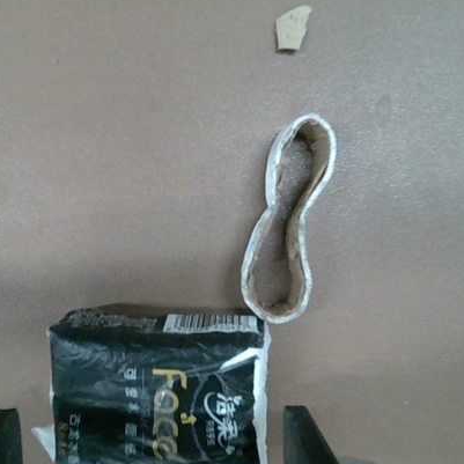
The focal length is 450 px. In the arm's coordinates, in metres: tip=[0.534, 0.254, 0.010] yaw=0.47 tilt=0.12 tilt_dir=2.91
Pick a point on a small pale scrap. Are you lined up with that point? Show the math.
Small pale scrap: at (291, 24)
Going straight down, the gripper lands at: (152, 415)
Error right in the picture ≈ 0.052 m
Error up in the picture ≈ 0.143 m
Picture right, in the arm's axes = (cos(yaw), sin(yaw)) = (cos(0.47), sin(0.47)) = (0.892, 0.453)
Picture up, in the arm's axes = (-sin(yaw), cos(yaw)) = (-0.453, 0.892)
Move = error right × picture right + error up × picture up = 0.052 × (0.892, 0.453) + 0.143 × (-0.453, 0.892) = (-0.018, 0.151) m
Target = tip + move = (0.534, 0.254) + (-0.018, 0.151) = (0.516, 0.405) m
Length of the move = √((-0.018)² + 0.151²) = 0.152 m
Lined up (within 0.02 m)? 0.152 ≥ 0.02, so no
